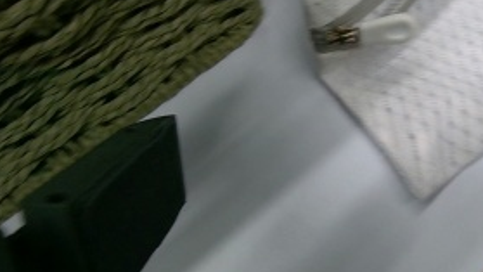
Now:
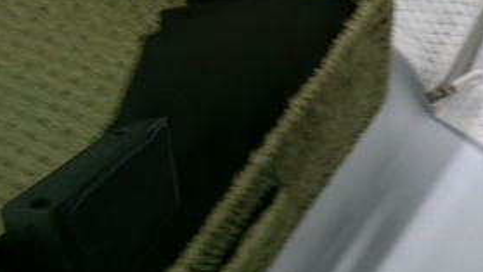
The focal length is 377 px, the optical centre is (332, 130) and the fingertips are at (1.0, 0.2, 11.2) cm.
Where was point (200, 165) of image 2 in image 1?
out of view
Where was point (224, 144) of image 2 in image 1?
out of view
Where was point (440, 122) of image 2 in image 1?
[328, 89]
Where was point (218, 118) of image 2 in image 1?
out of view
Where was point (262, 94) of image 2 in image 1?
out of view
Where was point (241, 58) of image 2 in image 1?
out of view
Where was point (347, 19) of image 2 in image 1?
out of view
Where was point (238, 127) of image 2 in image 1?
out of view
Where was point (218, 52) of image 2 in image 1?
out of view
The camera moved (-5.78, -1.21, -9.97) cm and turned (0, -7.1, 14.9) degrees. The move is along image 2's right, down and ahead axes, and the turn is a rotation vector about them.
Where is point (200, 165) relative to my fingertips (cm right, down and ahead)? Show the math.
Match in image 1: out of view, so can't triangulate
Estimated depth ≈ 15.9 cm
Right of the camera = (x − centre x) × depth / focal length = (200 − 332) × 15.9 / 377 = -5.6 cm
Down from the camera = (y − centre y) × depth / focal length = (165 − 130) × 15.9 / 377 = 1.5 cm
Offset = (right, down, depth) − fingertips = (-5.6, 1.5, 15.9) − (1.0, 0.2, 11.2) = (-6.6, 1.3, 4.7) cm
Is that point where the fingertips would close? no
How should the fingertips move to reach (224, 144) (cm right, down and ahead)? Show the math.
Match in image 1: out of view, so can't triangulate
Estimated depth ≈ 16.0 cm
Right of the camera = (x − centre x) × depth / focal length = (224 − 332) × 16.0 / 377 = -4.6 cm
Down from the camera = (y − centre y) × depth / focal length = (144 − 130) × 16.0 / 377 = 0.6 cm
Offset = (right, down, depth) − fingertips = (-4.6, 0.6, 16.0) − (1.0, 0.2, 11.2) = (-5.6, 0.4, 4.8) cm
Is that point where the fingertips would close? no
